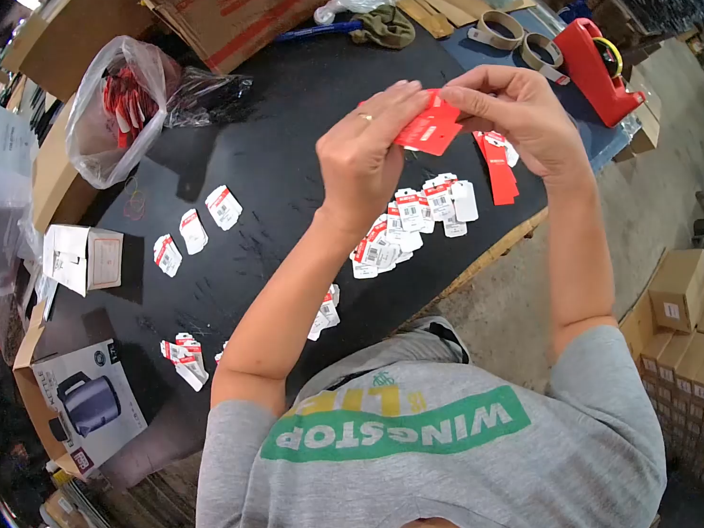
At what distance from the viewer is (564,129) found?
0.155 metres

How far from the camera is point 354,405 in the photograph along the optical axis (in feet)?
0.804

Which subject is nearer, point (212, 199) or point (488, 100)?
point (488, 100)

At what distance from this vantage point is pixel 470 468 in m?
0.161

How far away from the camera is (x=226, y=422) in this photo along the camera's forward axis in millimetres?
211

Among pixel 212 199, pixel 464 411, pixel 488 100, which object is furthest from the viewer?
pixel 212 199

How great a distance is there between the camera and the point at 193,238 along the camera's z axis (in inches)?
16.19

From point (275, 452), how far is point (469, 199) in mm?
376

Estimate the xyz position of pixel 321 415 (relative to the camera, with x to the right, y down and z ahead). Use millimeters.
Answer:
(-29, 134, 233)

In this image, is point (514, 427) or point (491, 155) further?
point (491, 155)

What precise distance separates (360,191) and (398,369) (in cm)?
19.4

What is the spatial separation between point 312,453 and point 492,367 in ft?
4.007

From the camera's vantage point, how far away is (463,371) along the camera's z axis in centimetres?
25.8

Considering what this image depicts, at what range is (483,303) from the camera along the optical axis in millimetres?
1149

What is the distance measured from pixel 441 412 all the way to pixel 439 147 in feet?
0.707

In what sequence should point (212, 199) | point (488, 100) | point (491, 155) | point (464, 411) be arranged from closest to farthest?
point (488, 100) → point (464, 411) → point (491, 155) → point (212, 199)

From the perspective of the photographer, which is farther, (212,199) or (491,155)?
(212,199)

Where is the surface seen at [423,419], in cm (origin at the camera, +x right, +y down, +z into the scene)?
(6.0, 13.5, 22.2)

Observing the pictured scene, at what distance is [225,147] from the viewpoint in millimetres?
407

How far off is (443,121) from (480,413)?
0.784 ft

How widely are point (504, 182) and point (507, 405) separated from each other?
0.303m

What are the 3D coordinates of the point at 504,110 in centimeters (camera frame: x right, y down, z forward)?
(10.6, -11.1, 16.6)

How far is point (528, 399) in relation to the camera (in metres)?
0.195
